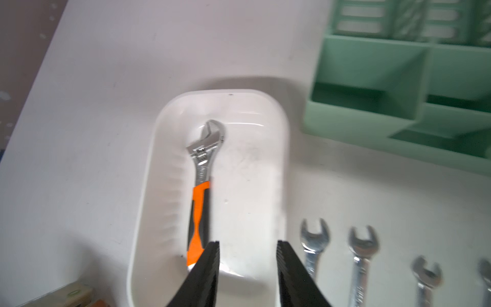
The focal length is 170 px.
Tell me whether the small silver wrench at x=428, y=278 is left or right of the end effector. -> right
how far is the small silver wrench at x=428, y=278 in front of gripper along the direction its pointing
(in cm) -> 4.5
